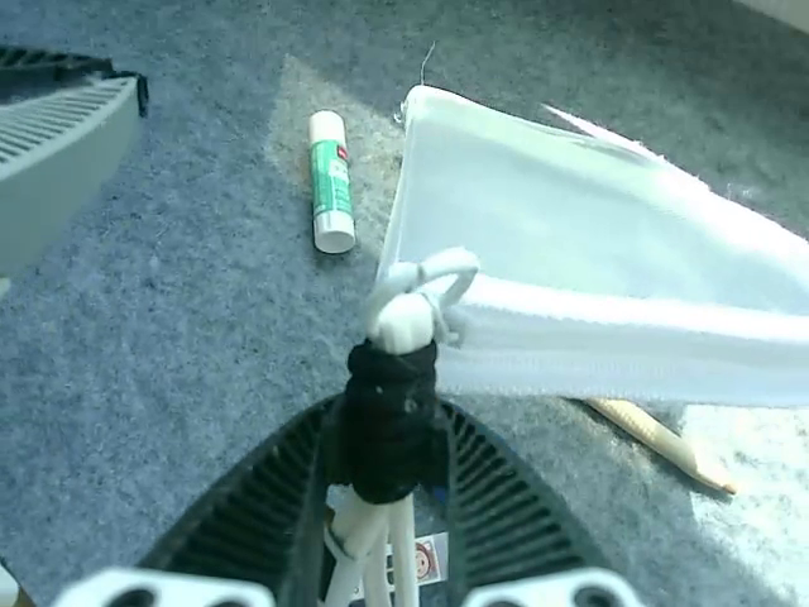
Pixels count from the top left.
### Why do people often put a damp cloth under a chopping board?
A damp cloth keeps the board from sliding around while they cut.

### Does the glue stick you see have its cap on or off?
The glue stick has its cap on.

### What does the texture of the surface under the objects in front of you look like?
It looks like a mottled, carpet-like surface with a slightly fuzzy texture.

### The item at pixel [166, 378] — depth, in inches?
The item at pixel [166, 378] sits 10.2 inches from the camera.

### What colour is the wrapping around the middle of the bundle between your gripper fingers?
The wrapping is black.

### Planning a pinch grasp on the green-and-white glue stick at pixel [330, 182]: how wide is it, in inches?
Measured across, the green-and-white glue stick at pixel [330, 182] comes to 0.8 inches.

